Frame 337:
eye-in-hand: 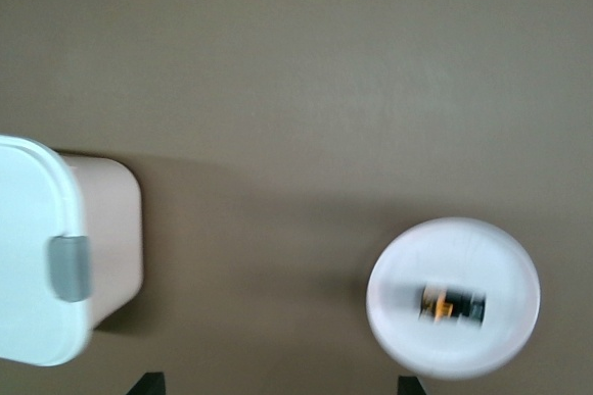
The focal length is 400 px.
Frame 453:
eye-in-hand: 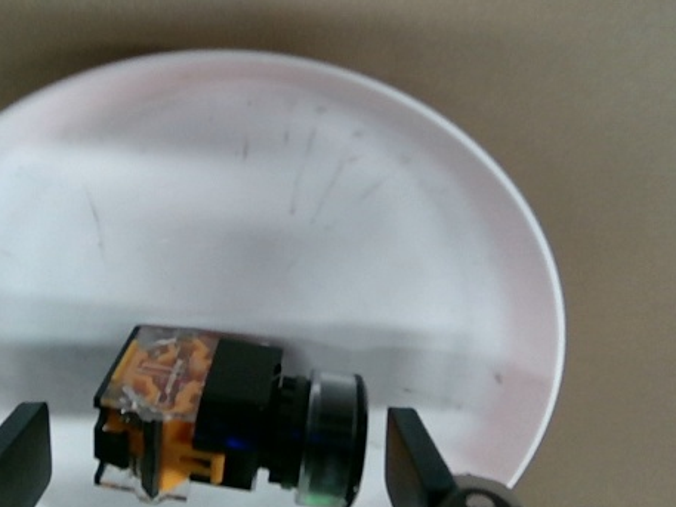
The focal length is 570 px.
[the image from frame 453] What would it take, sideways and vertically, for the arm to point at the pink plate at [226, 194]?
right 0.2 cm, up 6.6 cm
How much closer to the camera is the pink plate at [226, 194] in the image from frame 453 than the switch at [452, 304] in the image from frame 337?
27.5 cm
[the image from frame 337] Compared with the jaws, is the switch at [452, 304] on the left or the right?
right
